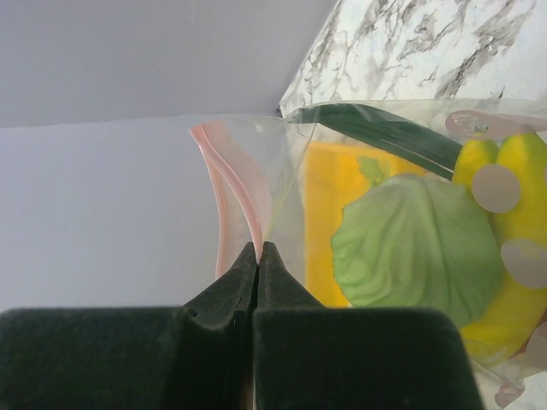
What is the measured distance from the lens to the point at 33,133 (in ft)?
2.37

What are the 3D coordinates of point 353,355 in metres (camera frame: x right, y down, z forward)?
(0.007, 0.014, 0.031)

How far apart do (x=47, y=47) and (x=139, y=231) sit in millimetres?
376

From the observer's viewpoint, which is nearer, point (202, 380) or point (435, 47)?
point (202, 380)

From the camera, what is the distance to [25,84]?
1.992 ft

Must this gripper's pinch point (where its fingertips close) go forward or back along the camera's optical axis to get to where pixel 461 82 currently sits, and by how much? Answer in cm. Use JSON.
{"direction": "forward", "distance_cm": 22.2}

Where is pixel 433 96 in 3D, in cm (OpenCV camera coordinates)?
(19.4, -13.5, 40.9)

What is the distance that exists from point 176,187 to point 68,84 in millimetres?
292

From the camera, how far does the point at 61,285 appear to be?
664 millimetres

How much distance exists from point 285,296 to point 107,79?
70.3 centimetres

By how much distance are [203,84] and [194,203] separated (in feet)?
0.88

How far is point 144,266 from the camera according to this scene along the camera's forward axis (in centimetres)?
72.1

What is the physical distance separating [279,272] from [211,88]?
0.72 m

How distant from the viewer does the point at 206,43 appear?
60.7cm

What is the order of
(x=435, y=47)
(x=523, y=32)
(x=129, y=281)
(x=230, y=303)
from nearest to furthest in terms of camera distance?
(x=230, y=303), (x=523, y=32), (x=435, y=47), (x=129, y=281)

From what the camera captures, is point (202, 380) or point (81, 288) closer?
point (202, 380)

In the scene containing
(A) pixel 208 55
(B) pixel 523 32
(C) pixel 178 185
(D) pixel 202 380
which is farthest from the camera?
(C) pixel 178 185

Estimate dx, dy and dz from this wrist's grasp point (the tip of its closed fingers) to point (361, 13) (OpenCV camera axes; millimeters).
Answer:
(138, -320, 366)

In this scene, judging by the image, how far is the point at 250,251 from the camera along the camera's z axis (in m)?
0.13

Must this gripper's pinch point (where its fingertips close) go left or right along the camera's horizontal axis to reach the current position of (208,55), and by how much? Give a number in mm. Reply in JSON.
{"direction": "left", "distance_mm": 122}

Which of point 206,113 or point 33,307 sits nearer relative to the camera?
point 33,307

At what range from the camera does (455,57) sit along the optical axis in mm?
373

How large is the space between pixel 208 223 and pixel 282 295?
716 millimetres

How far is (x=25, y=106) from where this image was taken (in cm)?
66.6

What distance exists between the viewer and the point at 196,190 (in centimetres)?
79.6

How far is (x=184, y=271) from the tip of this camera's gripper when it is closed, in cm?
63.7

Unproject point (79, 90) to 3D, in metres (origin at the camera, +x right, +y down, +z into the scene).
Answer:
(-0.389, -0.230, 0.659)
